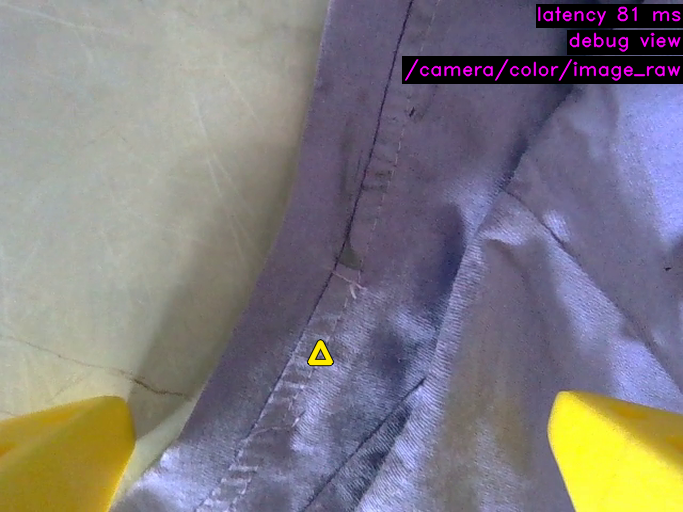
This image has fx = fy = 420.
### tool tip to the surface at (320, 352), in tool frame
left by 0.4 centimeters; up by 1.0 centimeters; forward by 1.0 centimeters

